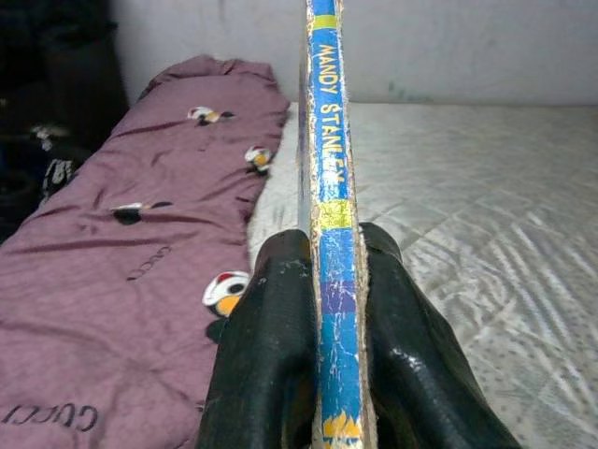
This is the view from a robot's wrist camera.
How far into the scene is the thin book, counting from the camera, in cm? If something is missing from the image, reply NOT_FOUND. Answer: 8.0 centimeters
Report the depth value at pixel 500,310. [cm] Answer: 57.0 centimeters
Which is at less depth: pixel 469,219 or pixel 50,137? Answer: Pixel 469,219
